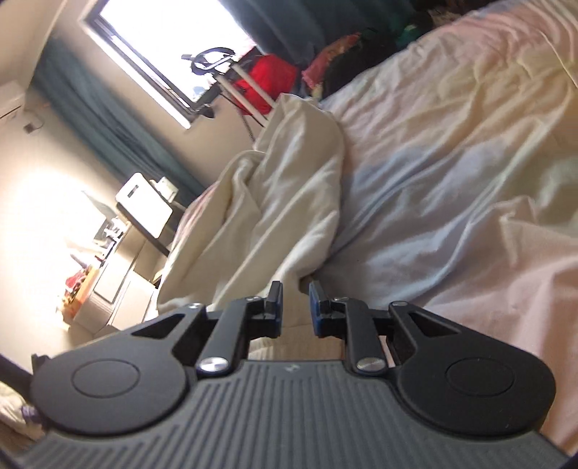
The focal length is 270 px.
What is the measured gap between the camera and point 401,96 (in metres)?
0.336

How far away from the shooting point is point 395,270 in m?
0.185

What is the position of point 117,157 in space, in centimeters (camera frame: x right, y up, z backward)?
(-128.7, 49.5, -161.7)

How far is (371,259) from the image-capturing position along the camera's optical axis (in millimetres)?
203

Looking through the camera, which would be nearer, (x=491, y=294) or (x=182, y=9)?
(x=491, y=294)

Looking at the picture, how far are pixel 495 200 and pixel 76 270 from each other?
4.819ft

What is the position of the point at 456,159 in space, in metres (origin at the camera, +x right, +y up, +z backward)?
(0.152, 0.063, -0.218)

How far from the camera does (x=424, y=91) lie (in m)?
0.319

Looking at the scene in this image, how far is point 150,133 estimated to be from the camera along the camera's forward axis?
178.2 cm

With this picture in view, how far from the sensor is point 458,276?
0.516ft

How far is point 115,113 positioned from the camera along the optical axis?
5.200 feet

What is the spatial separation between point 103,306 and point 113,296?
8.0 centimetres

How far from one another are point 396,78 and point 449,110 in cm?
15.2

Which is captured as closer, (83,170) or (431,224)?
(431,224)

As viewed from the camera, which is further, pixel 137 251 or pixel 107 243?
pixel 137 251

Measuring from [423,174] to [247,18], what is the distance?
51.06 inches

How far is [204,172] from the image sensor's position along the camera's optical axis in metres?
2.096

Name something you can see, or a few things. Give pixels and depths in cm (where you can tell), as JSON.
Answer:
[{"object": "bed cover", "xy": [452, 180], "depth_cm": 20.7}, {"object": "window", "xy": [173, 47]}]
